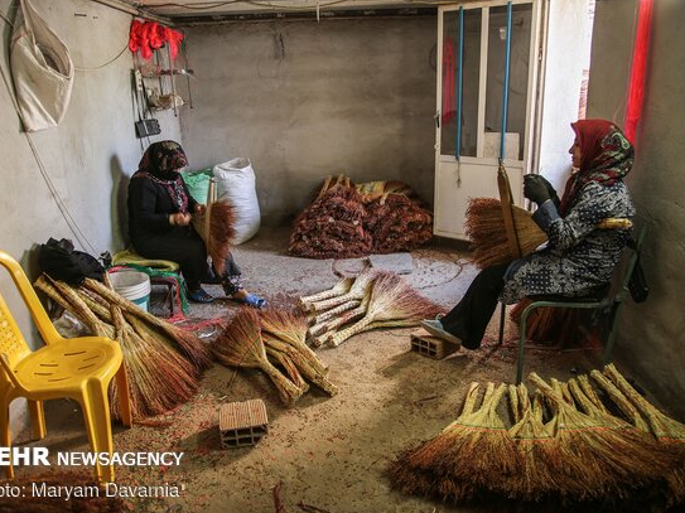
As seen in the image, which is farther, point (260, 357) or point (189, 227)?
point (189, 227)

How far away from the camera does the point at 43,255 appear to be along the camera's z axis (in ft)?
11.2

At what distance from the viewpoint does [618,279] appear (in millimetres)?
3729

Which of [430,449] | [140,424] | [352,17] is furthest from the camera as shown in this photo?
[352,17]

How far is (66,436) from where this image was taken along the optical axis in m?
3.06

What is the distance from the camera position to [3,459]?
2.75m

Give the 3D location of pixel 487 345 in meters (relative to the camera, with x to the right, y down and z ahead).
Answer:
(0.99, 0.61, 3.98)

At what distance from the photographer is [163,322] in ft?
11.9

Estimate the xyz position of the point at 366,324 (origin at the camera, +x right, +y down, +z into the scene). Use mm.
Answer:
(175, 497, 4232)

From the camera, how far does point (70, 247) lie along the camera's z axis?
3.61 meters

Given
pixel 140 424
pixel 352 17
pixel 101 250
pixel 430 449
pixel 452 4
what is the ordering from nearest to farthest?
1. pixel 430 449
2. pixel 140 424
3. pixel 101 250
4. pixel 452 4
5. pixel 352 17

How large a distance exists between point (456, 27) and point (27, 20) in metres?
3.67

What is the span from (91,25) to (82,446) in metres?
3.18

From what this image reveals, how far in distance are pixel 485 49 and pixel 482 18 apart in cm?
27

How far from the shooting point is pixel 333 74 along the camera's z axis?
6.62m

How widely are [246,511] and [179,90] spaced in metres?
5.31

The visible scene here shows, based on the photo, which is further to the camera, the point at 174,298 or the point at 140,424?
the point at 174,298

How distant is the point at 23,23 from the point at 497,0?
12.3ft

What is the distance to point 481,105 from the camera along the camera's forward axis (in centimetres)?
544

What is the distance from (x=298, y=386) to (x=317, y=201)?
3145 millimetres

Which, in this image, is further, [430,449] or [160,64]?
[160,64]

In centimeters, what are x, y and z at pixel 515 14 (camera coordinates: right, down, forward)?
(152, -213, 511)

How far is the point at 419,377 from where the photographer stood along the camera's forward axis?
11.8ft
